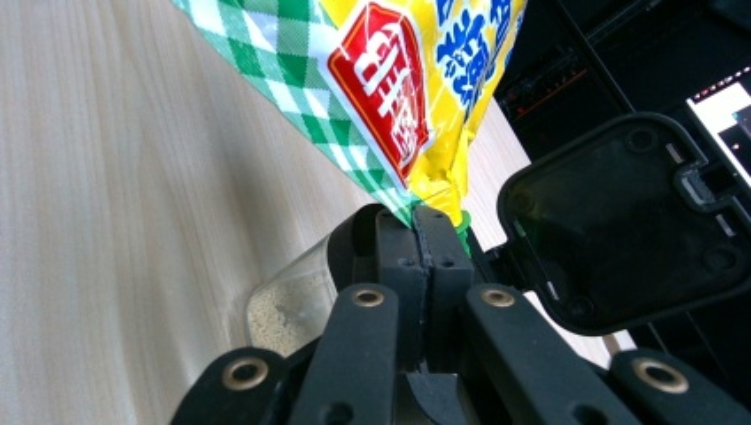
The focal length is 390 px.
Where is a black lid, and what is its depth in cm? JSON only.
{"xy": [620, 220], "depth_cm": 14.8}
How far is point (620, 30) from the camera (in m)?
1.756
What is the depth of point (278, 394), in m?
0.054
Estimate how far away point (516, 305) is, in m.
0.070
